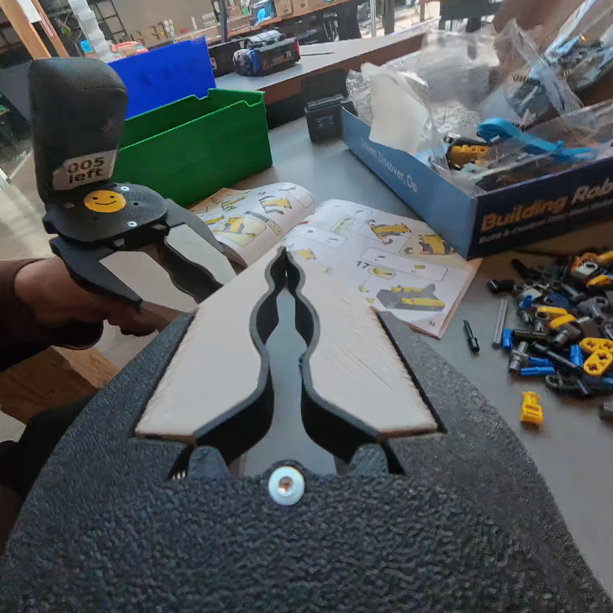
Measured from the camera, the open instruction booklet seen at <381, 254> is 11.1 in away.
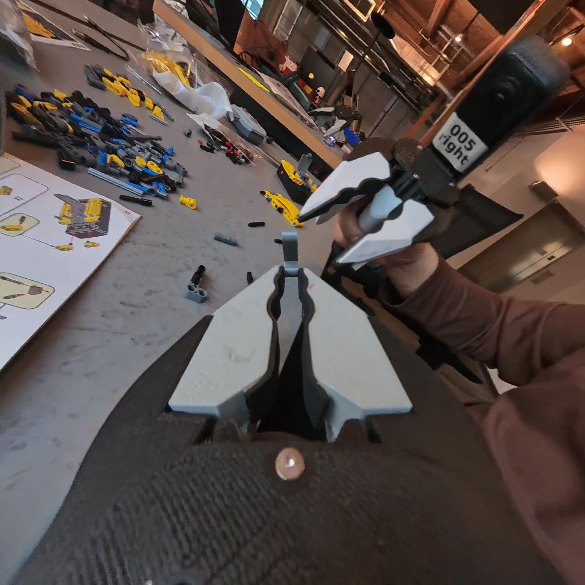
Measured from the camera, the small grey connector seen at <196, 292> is 7.0 in away.
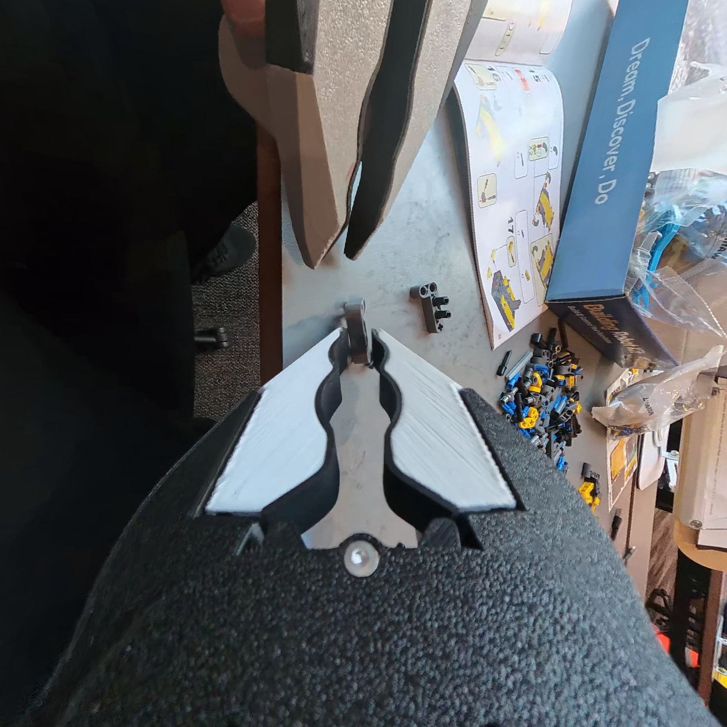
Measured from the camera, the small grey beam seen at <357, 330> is 5.8 in away.
